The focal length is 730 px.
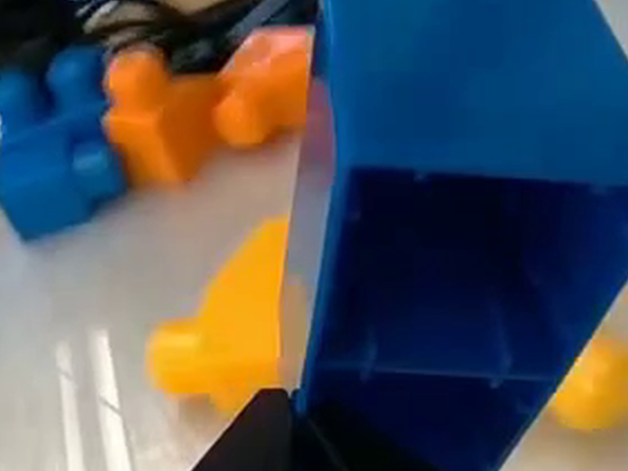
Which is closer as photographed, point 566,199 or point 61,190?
point 566,199

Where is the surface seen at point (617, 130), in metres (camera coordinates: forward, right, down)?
(0.078, 0.030, -0.010)

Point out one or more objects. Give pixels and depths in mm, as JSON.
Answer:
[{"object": "blue block", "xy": [470, 206], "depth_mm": 109}]

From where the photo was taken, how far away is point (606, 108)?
81 mm

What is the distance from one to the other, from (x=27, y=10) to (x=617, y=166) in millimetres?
330

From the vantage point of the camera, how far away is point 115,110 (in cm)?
32.2

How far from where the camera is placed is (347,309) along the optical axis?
98 millimetres

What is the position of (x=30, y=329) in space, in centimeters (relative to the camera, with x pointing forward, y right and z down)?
(28.5, -11.8, 3.9)

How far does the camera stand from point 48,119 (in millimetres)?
338

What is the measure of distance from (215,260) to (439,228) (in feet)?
0.64

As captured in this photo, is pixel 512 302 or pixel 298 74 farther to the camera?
pixel 298 74

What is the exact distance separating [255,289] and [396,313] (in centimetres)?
14.5

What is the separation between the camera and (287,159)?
13.02 inches

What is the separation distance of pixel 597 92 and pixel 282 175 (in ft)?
0.80

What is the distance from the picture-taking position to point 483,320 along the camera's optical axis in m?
0.10

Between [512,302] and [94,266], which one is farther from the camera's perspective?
[94,266]

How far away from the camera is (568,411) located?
0.658ft

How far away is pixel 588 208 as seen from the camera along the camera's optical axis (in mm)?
89
